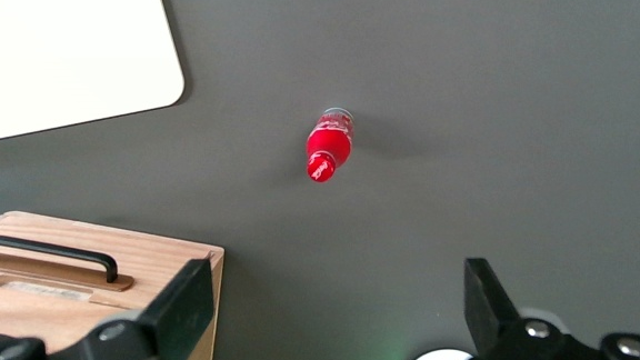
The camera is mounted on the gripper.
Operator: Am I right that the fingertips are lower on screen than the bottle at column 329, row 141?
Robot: Yes.
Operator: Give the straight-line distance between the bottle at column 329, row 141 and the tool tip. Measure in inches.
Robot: 12.6 in.
